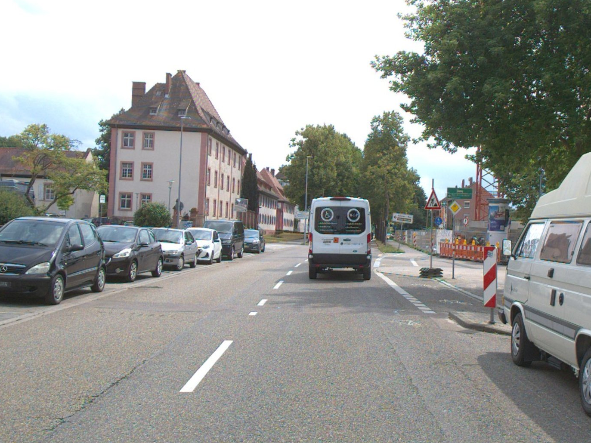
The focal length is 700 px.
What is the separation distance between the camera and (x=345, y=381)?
7181 mm

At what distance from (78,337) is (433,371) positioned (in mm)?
5049

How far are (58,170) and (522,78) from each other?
20.0m

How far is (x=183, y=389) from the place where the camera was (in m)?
6.77

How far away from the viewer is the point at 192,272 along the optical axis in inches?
980

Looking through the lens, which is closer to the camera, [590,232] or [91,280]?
[590,232]

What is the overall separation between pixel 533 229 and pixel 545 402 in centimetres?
295

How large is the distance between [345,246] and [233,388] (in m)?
14.2

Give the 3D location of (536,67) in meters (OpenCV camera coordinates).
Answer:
(6.66, -4.06, 18.81)

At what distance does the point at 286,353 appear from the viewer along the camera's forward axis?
28.7ft

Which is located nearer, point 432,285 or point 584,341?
point 584,341

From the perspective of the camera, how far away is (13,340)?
965cm

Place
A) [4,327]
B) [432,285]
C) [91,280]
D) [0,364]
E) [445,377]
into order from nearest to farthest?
[445,377]
[0,364]
[4,327]
[91,280]
[432,285]

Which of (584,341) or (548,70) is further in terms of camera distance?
(548,70)

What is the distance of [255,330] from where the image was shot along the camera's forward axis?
1084 cm

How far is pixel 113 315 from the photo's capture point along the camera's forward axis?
12174 millimetres

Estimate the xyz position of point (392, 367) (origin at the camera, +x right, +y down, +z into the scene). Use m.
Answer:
(1.11, 1.60, 7.91)

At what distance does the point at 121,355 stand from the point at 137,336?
1.38 m

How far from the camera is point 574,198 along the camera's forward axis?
7.43 meters

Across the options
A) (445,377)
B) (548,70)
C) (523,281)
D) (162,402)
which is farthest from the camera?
(548,70)

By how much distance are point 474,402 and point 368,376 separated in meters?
1.37

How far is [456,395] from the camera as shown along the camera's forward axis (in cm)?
668

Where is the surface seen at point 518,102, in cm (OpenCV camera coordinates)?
(621, -318, 1906)
